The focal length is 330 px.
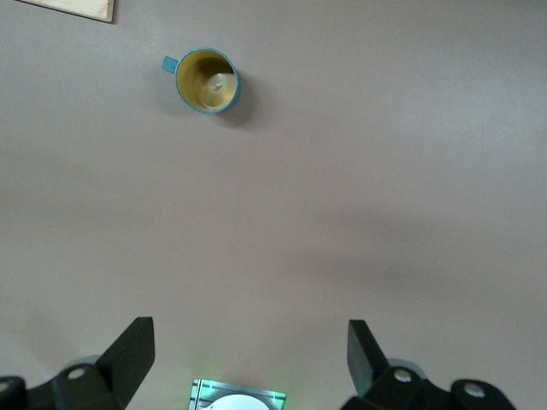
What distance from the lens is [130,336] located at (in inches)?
5.07

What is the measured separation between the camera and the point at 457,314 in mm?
626

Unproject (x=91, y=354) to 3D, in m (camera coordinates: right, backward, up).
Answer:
(-0.366, -0.650, -0.295)

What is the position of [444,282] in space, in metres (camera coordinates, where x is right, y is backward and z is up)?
(0.313, -0.608, -0.141)

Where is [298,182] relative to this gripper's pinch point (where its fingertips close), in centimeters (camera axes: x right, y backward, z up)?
(5.0, -39.5, 10.0)

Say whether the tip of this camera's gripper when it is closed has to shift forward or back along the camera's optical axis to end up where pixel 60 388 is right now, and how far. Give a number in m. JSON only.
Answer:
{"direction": "back", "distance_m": 0.066}

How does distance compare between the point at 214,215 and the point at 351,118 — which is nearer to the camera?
the point at 351,118

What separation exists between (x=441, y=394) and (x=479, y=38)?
0.571m

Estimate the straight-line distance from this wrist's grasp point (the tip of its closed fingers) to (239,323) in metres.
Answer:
0.498

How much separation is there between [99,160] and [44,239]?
0.608ft

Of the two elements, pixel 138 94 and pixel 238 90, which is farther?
pixel 138 94

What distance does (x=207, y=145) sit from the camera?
1.779ft

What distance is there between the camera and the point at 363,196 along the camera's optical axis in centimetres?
56.5

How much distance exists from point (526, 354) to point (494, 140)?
43.8cm

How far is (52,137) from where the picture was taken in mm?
538

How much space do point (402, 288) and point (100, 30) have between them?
66.2cm

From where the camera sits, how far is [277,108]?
527 millimetres

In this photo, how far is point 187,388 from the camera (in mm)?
671

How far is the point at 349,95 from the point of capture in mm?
522

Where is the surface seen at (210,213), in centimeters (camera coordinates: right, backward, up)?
(-11.2, -57.2, -1.2)

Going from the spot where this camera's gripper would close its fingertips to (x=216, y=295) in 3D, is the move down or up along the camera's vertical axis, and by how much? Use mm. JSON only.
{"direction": "down", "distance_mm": 105}

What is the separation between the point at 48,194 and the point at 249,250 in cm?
35.9

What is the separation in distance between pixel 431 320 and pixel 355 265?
0.631ft

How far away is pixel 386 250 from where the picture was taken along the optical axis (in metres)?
0.591
